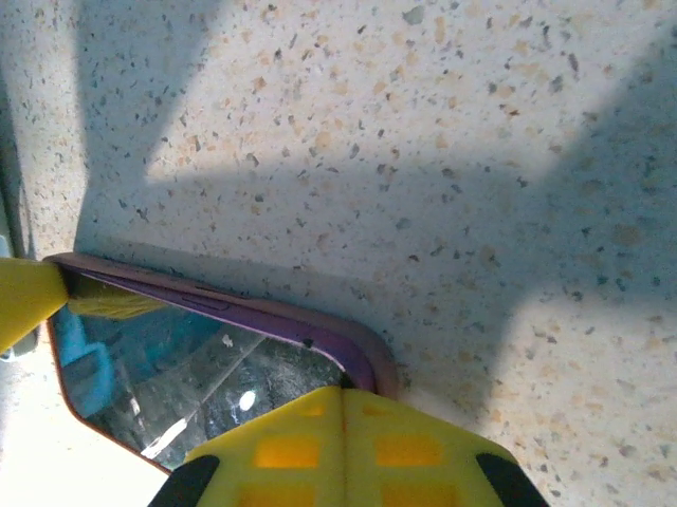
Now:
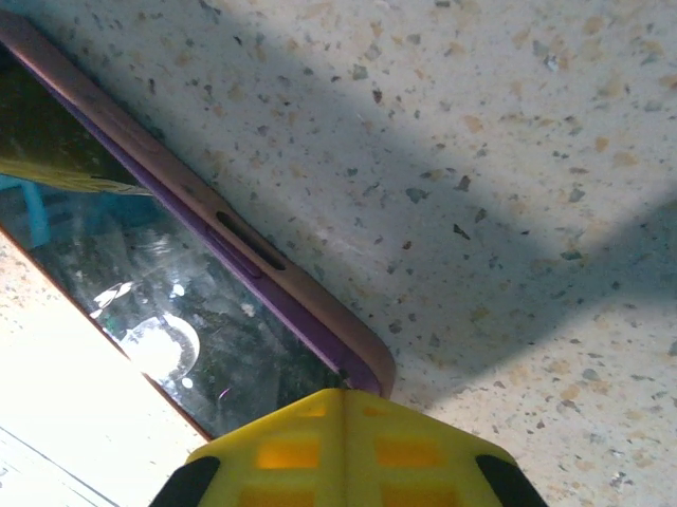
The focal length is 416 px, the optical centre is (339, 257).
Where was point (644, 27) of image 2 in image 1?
[404, 277]
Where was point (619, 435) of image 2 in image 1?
out of view
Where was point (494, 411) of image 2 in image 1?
out of view
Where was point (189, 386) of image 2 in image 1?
out of view
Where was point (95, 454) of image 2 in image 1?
out of view
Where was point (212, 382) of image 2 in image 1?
out of view
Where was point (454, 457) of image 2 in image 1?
on the gripper
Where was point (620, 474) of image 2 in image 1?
out of view
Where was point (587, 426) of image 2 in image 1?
out of view
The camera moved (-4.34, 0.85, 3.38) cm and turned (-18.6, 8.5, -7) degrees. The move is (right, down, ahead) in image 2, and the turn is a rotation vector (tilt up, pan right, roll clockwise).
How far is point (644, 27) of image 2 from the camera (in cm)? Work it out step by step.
Same point in image 1: (404, 277)
Lens distortion: small
Corrected for the turn = (404, 277) rotated by (18.6, -8.5, 7) degrees = (348, 144)
Parallax in x = 348 - 644 = -296 px
Pixels from centre = 348 - 339 = 9 px
Depth = (focal length * move right - pixels from centre * move ahead) / parallax = (416 * (-4.34) - 9 * 3.38) / (-296) = (-1805.44 - 30.42) / (-296) = -1835.86 / (-296) = 6.2 cm
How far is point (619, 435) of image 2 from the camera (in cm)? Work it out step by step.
Same point in image 1: out of view, so can't triangulate
Depth by eye ~ 8.9 cm
